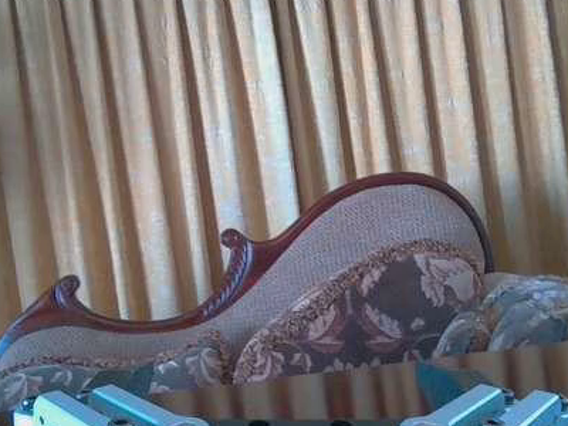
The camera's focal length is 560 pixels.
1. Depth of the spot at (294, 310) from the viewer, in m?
1.6 m
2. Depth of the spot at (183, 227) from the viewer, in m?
2.3 m
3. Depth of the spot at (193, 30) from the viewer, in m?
2.3 m
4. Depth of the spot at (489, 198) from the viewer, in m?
2.4 m
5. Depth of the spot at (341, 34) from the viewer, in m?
2.4 m
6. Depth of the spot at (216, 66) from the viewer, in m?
2.3 m
